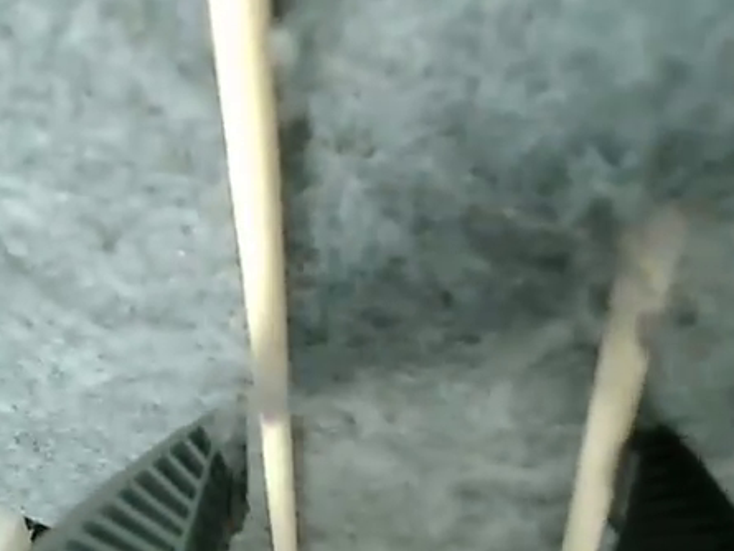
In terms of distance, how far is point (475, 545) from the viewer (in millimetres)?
152

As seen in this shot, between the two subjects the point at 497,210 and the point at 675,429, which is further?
the point at 675,429

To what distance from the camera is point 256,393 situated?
0.13 m

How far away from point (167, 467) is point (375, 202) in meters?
0.05

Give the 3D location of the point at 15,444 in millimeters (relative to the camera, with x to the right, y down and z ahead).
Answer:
(-81, 39, 164)

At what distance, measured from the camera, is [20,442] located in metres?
0.16

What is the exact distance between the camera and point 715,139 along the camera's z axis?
3.00 inches

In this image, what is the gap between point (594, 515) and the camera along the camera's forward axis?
130 mm

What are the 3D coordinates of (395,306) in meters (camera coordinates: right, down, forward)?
(0.004, 0.004, 0.104)

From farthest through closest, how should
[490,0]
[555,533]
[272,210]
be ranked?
[555,533] > [272,210] > [490,0]

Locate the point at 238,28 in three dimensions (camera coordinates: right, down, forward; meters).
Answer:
(-0.013, -0.024, 0.074)

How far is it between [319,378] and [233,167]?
45 mm

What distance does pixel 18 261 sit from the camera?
0.374 ft

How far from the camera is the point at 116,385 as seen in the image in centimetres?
13.6

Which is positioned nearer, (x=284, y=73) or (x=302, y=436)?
(x=284, y=73)

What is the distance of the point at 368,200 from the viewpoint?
91 millimetres

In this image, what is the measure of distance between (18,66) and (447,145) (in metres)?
0.05

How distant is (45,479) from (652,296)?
147 mm

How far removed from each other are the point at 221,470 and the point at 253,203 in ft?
0.14

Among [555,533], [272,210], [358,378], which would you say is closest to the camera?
[272,210]

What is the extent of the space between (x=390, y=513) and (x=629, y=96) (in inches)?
4.04

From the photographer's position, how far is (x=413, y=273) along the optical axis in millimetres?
98

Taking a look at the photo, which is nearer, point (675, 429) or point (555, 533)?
point (675, 429)
